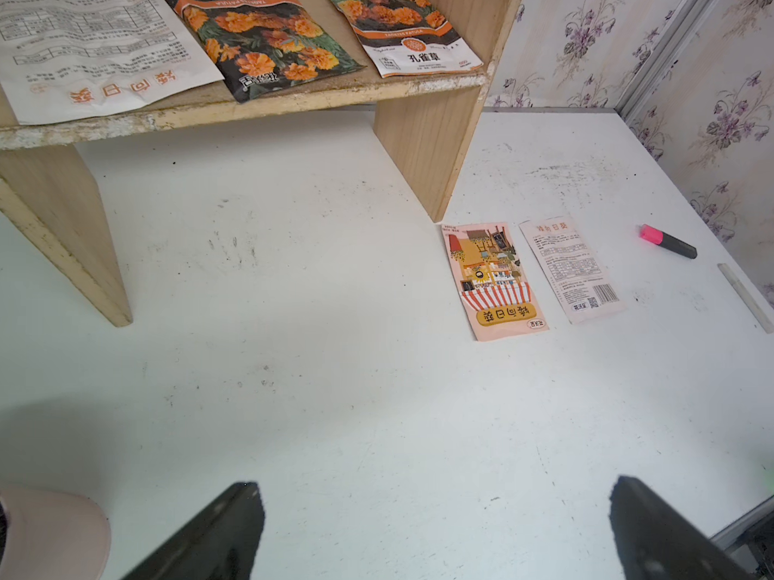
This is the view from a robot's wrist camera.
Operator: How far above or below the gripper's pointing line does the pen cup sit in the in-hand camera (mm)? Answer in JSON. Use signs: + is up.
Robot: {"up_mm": -128}
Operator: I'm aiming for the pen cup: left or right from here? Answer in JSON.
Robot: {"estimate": "left"}
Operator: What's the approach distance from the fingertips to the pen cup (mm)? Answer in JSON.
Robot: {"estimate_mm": 62}
